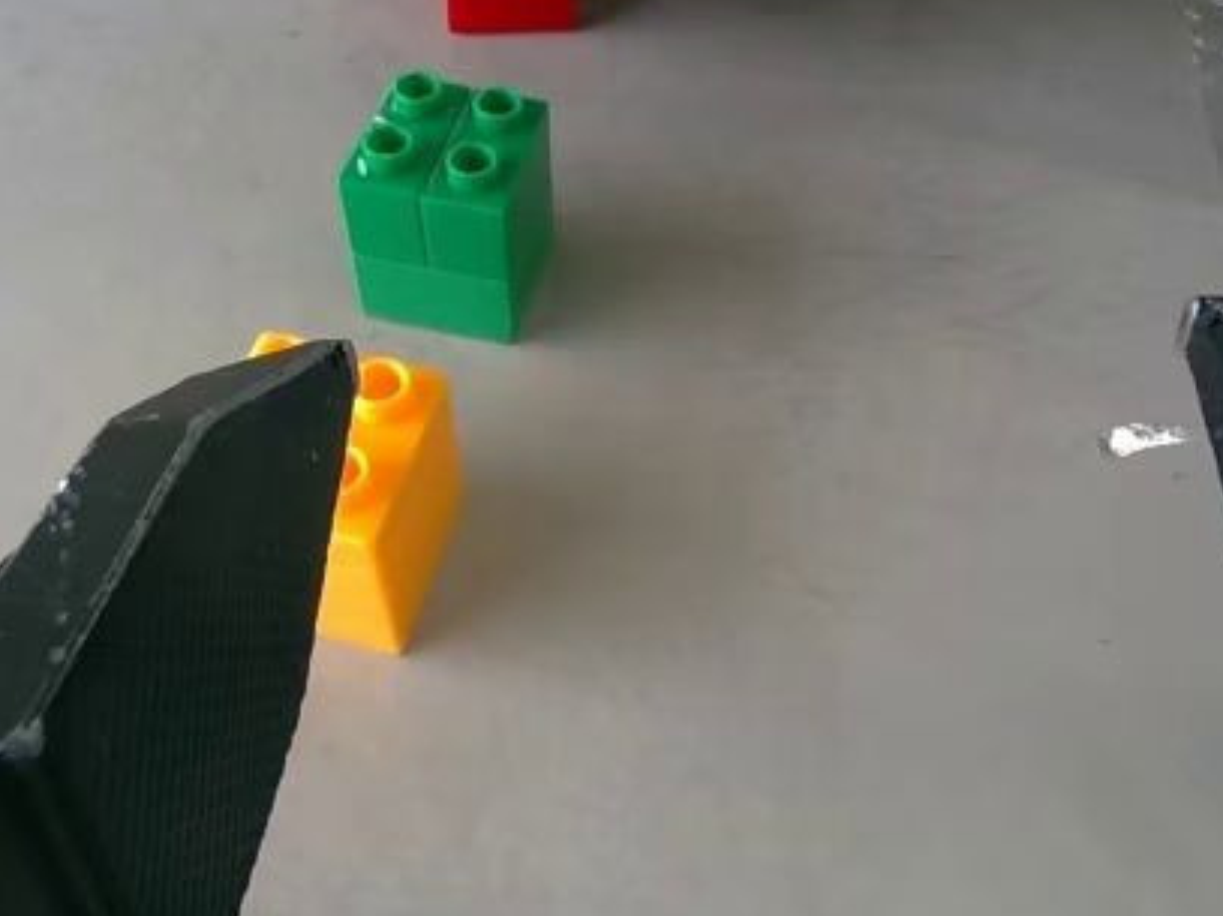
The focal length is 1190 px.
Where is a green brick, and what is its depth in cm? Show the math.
Pixel: (386, 169)
Edges: (374, 255), (420, 72)
Apparent size = sqrt((420 - 374)^2 + (255 - 72)^2) = 189 px
True size: about 3.5 cm
Distance from the camera = focal length * true size / apparent size = 1190 * 3.5 / 189 = 22.0 cm
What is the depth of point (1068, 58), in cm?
29.0
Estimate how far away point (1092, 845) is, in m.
0.168
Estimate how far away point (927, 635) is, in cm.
19.0
